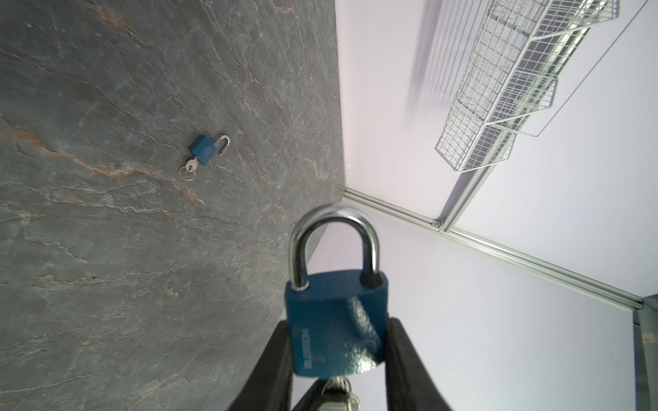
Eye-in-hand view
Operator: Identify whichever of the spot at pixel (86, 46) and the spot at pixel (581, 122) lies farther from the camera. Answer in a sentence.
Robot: I'd go with the spot at pixel (581, 122).
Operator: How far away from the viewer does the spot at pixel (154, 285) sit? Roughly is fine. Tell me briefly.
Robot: Maybe 11 inches.
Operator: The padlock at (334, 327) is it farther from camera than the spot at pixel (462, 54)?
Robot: no
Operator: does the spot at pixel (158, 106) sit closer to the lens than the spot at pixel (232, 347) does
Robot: yes
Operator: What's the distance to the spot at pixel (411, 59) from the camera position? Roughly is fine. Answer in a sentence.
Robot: That's 19 inches.
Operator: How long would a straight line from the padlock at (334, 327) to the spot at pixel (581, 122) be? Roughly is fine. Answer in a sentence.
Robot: It's about 24 inches.
